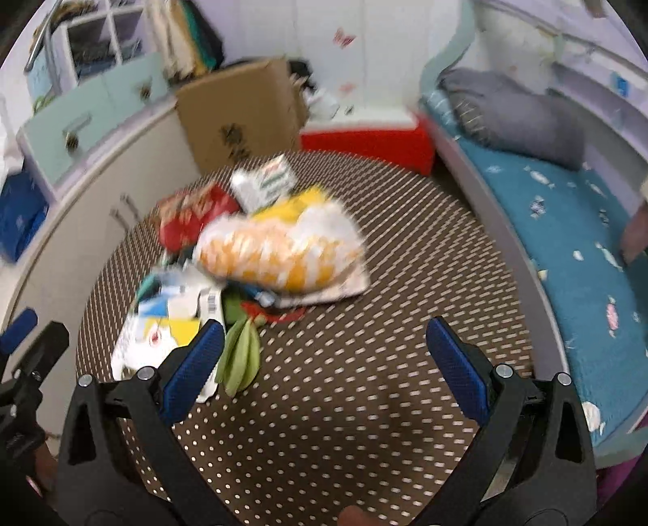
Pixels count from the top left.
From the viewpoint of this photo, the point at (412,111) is 145.3 cm away.
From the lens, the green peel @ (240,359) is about 17.2 cm away.
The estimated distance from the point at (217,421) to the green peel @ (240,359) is 6.4 cm.
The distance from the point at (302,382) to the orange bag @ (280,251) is 10.6 cm.
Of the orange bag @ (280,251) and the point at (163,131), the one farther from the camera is the point at (163,131).
